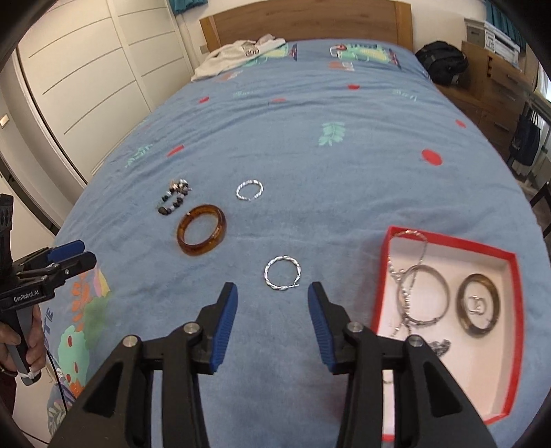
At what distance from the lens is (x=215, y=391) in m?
0.165

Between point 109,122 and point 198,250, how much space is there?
1258 millimetres

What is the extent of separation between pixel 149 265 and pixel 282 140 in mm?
316

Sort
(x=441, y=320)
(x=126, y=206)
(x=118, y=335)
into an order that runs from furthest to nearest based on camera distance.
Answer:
1. (x=126, y=206)
2. (x=118, y=335)
3. (x=441, y=320)

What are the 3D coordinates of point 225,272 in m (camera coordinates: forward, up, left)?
(0.241, -0.047, 0.055)

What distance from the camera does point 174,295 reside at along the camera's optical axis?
0.239 m

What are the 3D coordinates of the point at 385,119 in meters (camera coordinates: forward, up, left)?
(0.380, 0.255, -0.257)

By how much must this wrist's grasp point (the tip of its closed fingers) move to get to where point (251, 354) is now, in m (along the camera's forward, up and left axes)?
(0.052, -0.082, 0.021)

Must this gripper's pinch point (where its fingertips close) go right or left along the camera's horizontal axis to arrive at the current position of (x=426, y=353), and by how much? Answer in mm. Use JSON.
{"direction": "right", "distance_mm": 57}

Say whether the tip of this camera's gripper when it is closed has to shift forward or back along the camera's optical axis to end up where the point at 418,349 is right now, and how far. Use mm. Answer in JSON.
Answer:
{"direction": "back", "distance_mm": 72}

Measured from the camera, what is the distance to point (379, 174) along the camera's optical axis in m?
0.285

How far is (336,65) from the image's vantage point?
71.0 cm

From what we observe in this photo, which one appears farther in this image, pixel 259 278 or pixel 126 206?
pixel 126 206

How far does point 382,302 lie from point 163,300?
25.0 centimetres

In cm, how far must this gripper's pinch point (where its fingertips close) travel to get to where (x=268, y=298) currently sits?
8.8

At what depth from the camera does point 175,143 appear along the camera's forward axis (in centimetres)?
47.1

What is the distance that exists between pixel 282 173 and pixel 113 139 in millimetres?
1249

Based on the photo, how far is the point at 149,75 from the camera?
39.65 inches

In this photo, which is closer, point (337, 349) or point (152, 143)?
point (337, 349)

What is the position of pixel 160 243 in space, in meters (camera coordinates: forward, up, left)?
(0.289, -0.017, 0.170)

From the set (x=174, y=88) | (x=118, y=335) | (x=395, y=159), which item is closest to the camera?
(x=118, y=335)

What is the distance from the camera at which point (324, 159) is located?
1.057 feet

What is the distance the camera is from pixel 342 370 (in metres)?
0.065

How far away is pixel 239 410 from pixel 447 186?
410 mm

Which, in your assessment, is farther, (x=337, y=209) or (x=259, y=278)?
(x=337, y=209)

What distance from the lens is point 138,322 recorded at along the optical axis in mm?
227

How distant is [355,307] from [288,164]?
238 millimetres
